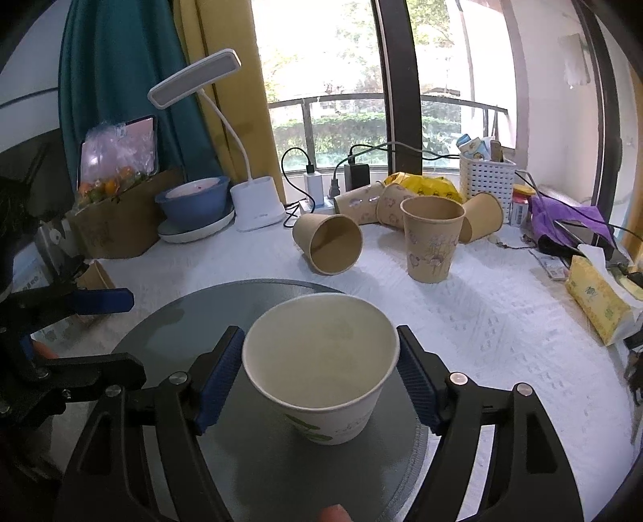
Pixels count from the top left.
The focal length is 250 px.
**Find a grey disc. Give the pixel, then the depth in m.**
x=193, y=317, 0.252 m

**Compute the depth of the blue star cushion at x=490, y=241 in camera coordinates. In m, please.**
Not in the image.

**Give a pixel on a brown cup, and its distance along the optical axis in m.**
x=432, y=241, 0.230 m

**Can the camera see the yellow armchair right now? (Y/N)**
N.

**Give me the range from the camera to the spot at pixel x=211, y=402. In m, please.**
0.070 m.

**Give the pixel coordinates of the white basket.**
x=486, y=180

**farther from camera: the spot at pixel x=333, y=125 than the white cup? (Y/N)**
Y.

